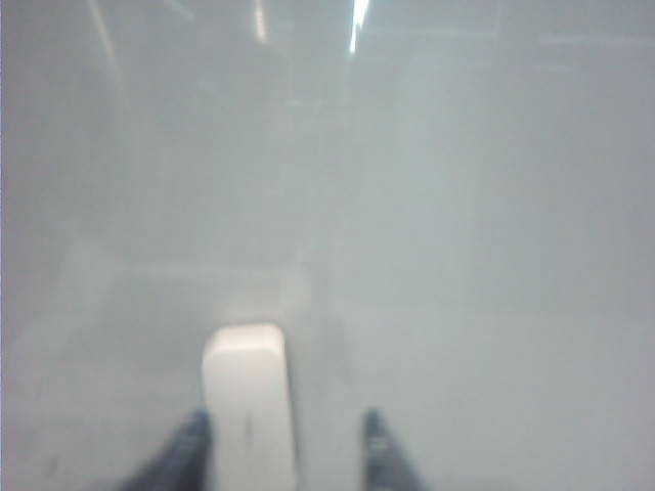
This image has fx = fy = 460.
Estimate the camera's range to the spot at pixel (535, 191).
29 cm
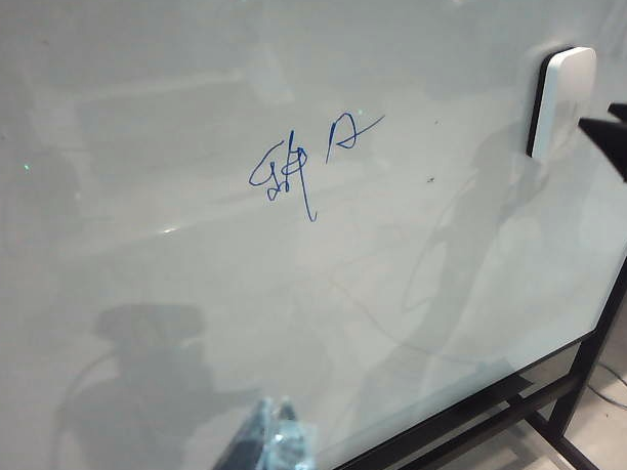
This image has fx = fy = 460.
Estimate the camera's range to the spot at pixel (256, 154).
41 cm
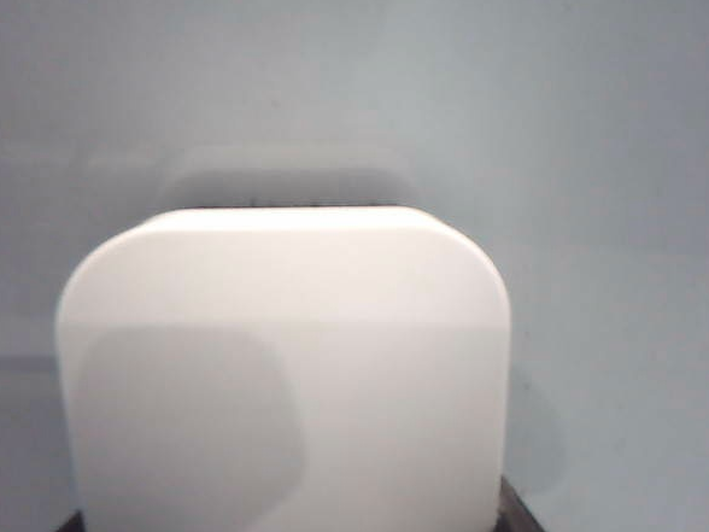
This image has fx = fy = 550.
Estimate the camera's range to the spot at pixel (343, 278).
7 cm
